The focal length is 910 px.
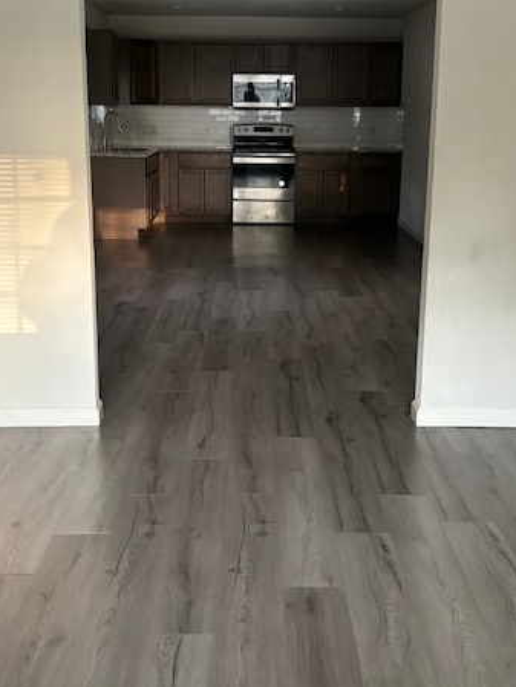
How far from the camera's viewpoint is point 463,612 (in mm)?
2552

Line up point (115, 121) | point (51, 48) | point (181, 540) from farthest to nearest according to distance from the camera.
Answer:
1. point (115, 121)
2. point (51, 48)
3. point (181, 540)

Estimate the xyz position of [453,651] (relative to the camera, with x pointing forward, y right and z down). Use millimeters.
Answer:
(2373, 508, 797)

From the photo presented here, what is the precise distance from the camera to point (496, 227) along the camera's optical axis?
12.6ft

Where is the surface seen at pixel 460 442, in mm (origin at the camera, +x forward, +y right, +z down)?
(3858, 854, 420)

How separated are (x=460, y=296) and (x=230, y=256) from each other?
15.4 ft

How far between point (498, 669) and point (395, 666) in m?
0.26

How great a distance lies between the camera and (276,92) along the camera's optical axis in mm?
10613

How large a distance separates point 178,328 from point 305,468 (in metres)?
2.33

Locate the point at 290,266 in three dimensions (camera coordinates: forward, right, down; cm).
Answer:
(787, 28, -66)

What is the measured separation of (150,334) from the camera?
556 cm

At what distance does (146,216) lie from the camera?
935 cm

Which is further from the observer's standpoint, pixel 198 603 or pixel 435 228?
pixel 435 228

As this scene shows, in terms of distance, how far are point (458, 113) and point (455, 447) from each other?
1377 mm

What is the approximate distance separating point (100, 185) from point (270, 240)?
180 centimetres

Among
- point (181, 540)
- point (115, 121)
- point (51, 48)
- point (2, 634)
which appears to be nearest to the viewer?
point (2, 634)

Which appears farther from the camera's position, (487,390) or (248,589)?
(487,390)

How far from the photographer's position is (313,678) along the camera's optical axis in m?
2.26

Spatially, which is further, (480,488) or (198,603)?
(480,488)

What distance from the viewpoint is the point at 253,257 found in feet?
27.3

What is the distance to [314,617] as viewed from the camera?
2526mm

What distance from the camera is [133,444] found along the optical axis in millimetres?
3808

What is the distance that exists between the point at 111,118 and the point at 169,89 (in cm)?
75
